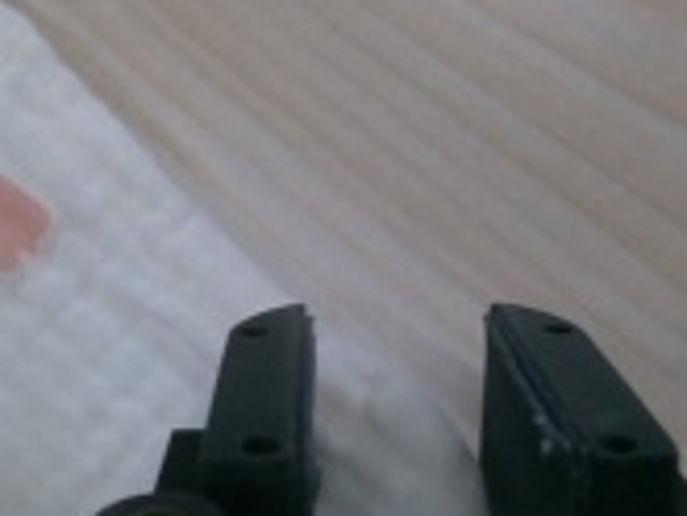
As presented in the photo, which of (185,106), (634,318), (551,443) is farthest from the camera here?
(185,106)

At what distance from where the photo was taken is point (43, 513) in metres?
0.110

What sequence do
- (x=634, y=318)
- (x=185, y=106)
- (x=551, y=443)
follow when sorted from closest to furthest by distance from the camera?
(x=551, y=443) < (x=634, y=318) < (x=185, y=106)

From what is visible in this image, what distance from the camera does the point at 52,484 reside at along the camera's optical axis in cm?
11.2

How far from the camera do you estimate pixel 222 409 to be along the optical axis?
77 millimetres

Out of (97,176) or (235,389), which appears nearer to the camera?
(235,389)

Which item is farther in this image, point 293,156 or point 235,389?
point 293,156

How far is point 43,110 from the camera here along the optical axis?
143mm

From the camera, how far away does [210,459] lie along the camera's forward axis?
2.75 inches

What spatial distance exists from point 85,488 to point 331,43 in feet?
0.254

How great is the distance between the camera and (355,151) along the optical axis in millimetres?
135

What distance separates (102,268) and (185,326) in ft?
0.052

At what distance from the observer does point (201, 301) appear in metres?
0.124

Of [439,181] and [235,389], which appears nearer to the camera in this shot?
[235,389]

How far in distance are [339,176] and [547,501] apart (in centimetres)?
6.9

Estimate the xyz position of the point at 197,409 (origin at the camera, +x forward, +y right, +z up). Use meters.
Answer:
(0.114, -0.019, -0.020)

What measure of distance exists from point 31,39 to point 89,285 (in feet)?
0.162

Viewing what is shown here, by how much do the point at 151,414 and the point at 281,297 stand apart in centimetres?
2.3

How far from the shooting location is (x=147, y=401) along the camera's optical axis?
0.117 meters

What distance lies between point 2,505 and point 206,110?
0.065 meters

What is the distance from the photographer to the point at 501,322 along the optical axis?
0.302 feet

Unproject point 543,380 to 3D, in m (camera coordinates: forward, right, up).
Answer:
(0.080, 0.018, -0.011)

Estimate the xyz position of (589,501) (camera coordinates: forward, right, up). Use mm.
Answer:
(68, 19, -19)
